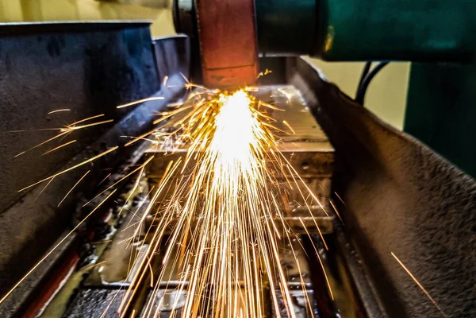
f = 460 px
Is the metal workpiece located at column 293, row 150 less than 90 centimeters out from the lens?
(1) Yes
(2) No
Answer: (1) Yes
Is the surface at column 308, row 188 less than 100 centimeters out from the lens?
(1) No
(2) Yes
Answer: (2) Yes
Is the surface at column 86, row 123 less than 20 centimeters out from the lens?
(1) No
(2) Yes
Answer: (1) No
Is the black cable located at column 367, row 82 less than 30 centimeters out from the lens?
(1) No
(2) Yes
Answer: (1) No
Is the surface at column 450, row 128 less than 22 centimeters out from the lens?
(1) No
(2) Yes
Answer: (1) No
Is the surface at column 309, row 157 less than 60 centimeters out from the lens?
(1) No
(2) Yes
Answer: (2) Yes
